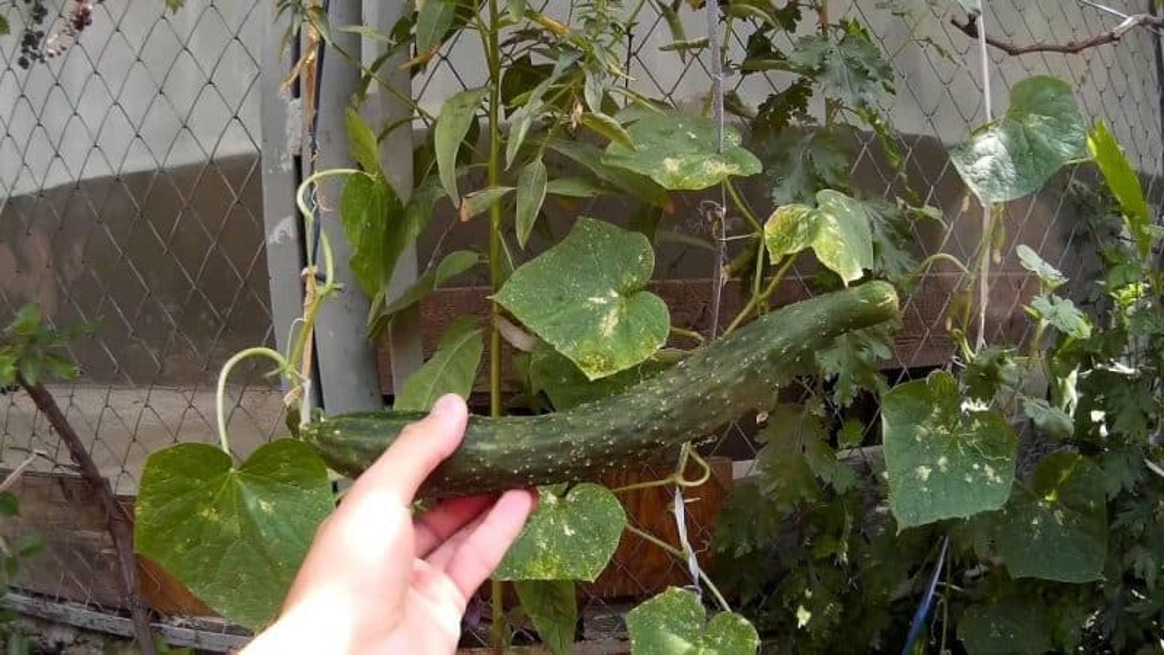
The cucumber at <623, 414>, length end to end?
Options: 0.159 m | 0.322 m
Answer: 0.322 m
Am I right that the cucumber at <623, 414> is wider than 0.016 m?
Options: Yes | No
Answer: Yes
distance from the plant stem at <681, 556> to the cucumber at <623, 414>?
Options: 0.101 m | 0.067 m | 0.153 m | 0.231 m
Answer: 0.153 m
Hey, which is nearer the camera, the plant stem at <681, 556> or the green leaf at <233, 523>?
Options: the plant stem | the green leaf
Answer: the green leaf
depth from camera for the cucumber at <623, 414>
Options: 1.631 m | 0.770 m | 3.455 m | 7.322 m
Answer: 0.770 m
